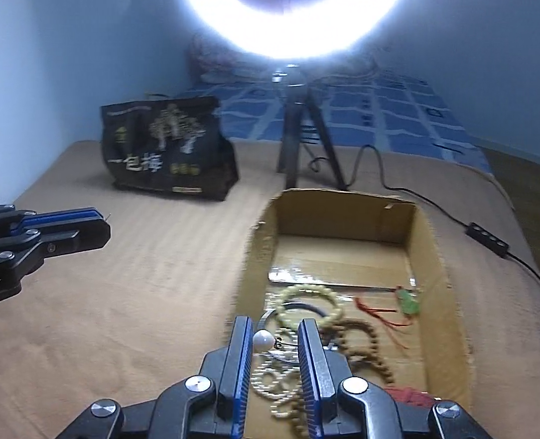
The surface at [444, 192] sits 0.45 metres from the camera.
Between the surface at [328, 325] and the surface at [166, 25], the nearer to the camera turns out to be the surface at [328, 325].
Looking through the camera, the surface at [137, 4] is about 0.76 metres away.
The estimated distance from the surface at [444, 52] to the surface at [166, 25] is 1.30 metres.
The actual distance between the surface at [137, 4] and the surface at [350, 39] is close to 0.85 metres.
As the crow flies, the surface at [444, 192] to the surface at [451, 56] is 1.29 metres.
